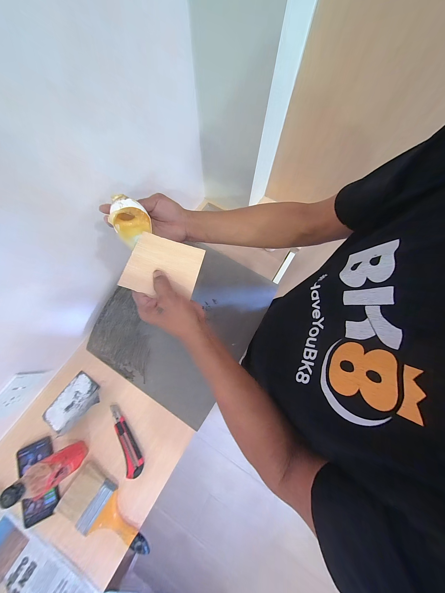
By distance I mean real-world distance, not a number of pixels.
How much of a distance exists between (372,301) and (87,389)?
2.209ft

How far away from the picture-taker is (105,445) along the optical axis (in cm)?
49.1

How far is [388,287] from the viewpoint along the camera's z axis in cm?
17.8

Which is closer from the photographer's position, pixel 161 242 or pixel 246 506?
pixel 161 242

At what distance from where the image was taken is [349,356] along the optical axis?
0.195 m

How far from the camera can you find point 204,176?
2.134 feet

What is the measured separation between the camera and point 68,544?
1.387ft

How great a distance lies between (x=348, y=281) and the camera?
225mm

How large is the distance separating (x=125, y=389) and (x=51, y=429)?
0.632 feet

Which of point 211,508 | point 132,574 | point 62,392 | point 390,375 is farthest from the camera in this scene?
point 211,508

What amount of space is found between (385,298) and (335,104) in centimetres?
54.1

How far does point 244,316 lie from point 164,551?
1398mm

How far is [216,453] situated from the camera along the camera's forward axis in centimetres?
117.5

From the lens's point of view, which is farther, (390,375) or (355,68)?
(355,68)

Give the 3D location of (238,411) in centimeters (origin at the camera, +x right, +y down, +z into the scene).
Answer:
(2.3, 17.1, 28.6)

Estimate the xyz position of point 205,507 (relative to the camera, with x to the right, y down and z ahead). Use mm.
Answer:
(-98, 1240, 1129)

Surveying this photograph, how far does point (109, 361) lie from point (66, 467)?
229 millimetres

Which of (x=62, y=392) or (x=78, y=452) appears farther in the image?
(x=62, y=392)

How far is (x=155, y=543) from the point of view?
1002mm

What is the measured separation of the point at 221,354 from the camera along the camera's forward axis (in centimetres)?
31.3

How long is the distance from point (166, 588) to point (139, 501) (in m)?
1.038

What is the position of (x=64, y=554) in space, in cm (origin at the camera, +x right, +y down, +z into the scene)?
(-34.9, 57.1, 42.5)

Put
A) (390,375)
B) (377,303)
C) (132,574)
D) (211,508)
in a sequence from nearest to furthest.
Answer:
(390,375), (377,303), (132,574), (211,508)
